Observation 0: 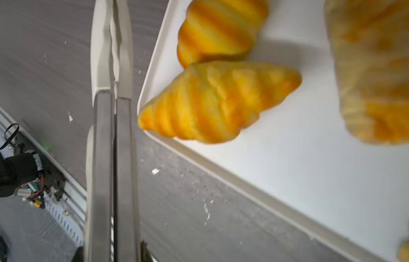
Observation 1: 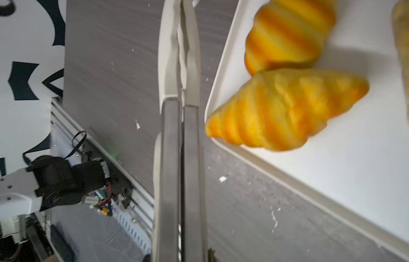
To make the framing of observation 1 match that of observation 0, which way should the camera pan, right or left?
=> right
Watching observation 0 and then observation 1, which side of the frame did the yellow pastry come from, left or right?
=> left
